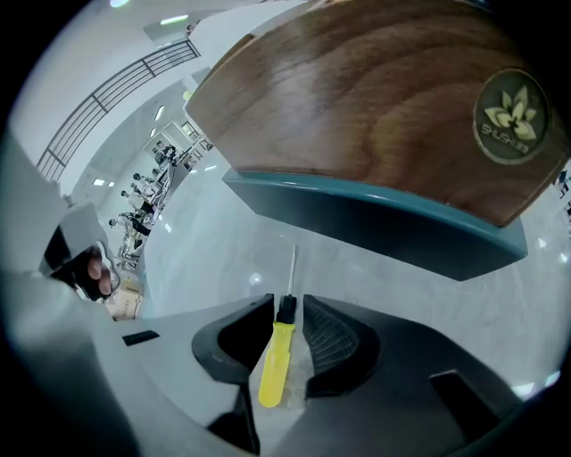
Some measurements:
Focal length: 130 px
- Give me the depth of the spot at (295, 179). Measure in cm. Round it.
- 8 cm
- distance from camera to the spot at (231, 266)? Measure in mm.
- 162 mm
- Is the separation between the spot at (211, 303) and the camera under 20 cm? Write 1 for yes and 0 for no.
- 1
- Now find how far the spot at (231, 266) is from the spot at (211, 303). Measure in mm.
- 56 mm
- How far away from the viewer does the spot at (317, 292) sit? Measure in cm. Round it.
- 11 cm
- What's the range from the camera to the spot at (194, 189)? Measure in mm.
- 354 mm
